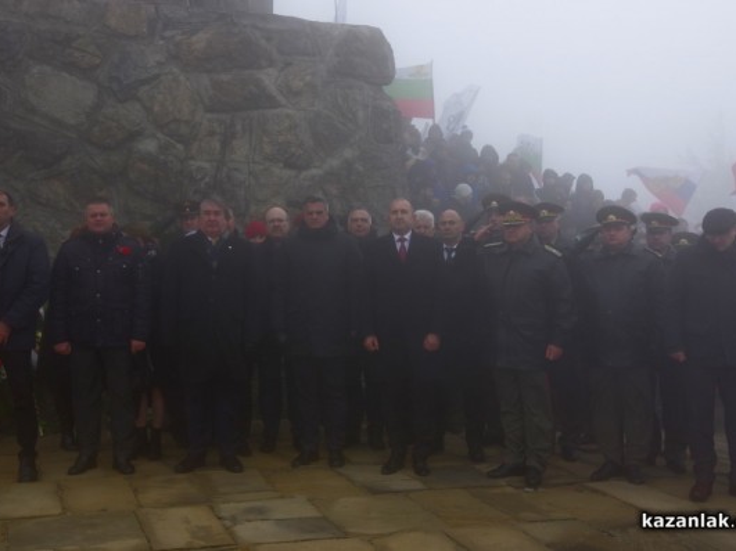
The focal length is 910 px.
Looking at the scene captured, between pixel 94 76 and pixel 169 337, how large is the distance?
3322mm

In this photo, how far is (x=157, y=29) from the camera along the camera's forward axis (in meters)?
9.13

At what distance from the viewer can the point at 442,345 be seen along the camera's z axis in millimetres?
6878

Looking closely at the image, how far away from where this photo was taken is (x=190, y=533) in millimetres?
5100

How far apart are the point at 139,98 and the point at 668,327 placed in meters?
5.50

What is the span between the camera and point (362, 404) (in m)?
7.92

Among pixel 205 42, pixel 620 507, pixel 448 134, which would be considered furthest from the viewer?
pixel 448 134

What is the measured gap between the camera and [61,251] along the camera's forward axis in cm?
671

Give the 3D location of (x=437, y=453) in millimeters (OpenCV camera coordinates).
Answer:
(575, 1478, 7530)

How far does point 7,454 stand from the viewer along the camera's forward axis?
23.6ft

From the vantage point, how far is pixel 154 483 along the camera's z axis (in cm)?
629

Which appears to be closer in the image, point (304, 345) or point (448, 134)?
point (304, 345)

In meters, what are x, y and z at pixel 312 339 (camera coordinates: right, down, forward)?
(-0.43, 0.50, 7.00)

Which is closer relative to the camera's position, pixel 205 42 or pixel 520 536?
pixel 520 536

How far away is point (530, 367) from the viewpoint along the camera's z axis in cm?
659

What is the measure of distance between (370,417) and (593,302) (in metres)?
2.12

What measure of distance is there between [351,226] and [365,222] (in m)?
0.14

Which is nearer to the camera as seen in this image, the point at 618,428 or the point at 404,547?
the point at 404,547

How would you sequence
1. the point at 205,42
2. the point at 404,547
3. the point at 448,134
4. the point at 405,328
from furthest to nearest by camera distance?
the point at 448,134, the point at 205,42, the point at 405,328, the point at 404,547

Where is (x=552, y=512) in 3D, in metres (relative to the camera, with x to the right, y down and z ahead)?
(1.16, 1.49, 5.68)

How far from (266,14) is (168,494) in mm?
5534

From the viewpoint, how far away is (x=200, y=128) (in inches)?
360

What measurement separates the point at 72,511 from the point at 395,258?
2.94 metres
